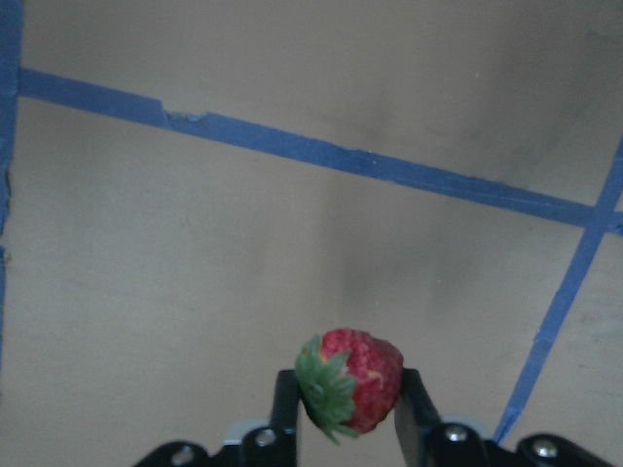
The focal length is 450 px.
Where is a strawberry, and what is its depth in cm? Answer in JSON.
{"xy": [348, 370], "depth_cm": 12.8}
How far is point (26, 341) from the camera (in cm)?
18.8
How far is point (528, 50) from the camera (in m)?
0.17
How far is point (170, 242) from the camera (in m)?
0.18
